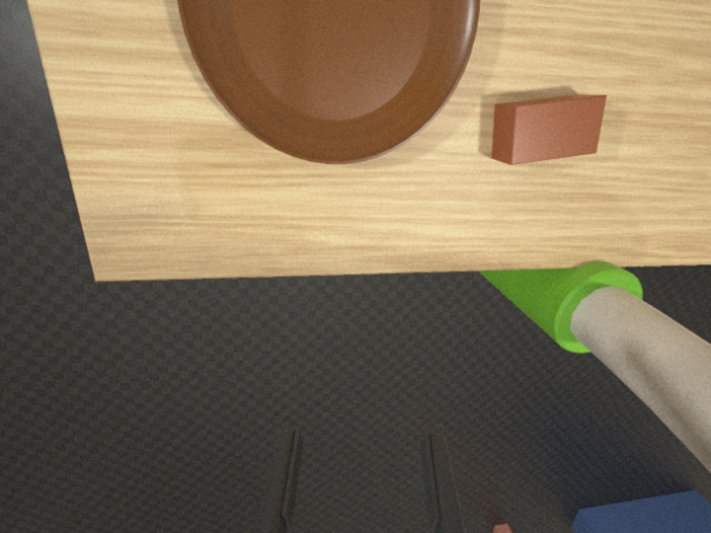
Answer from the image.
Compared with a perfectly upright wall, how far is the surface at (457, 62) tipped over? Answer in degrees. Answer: About 52 degrees
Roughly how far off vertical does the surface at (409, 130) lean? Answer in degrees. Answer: About 53 degrees
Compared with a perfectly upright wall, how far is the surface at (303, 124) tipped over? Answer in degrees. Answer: About 66 degrees
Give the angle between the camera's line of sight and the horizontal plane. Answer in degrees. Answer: About 63 degrees
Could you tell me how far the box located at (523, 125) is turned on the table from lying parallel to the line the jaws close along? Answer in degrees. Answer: About 6 degrees
